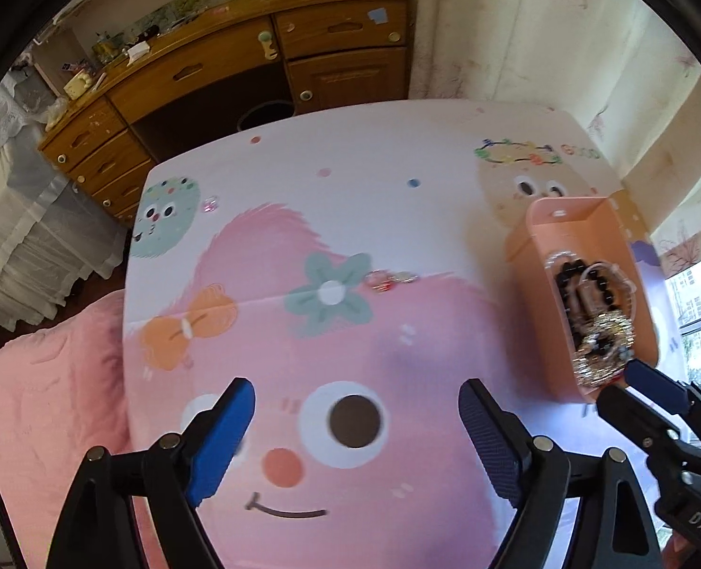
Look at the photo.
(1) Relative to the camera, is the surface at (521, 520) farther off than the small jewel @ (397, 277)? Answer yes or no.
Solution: No.
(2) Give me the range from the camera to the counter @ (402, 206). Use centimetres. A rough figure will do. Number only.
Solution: 26
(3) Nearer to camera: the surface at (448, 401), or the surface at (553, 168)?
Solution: surface at (448, 401)
